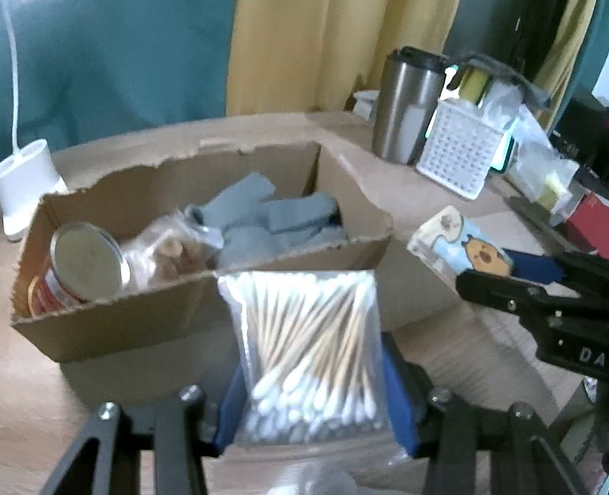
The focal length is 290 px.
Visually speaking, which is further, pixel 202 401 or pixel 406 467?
pixel 406 467

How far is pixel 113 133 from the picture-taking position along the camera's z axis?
15.42 inches

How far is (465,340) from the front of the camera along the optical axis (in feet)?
0.69

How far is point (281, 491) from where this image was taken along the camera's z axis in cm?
10.4

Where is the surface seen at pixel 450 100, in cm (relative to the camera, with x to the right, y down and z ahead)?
(19.4, -20.3, 31.9)

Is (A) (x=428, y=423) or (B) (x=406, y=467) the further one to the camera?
(B) (x=406, y=467)

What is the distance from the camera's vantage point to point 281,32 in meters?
0.37

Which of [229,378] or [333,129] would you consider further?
[333,129]

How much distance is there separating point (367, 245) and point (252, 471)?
157mm

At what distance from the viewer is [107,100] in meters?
0.34

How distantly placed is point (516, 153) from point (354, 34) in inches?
14.13

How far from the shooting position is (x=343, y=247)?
6.80 inches

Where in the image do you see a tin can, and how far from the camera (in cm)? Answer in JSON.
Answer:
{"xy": [84, 264], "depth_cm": 12.9}

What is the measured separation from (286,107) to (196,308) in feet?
1.48

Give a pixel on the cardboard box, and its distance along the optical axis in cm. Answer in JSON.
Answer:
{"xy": [202, 311], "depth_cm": 16.3}

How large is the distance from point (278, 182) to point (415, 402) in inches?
8.98

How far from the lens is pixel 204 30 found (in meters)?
0.33

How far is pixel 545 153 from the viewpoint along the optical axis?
28.7 centimetres

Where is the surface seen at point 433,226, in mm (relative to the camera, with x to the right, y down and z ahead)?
(82, -14, 172)
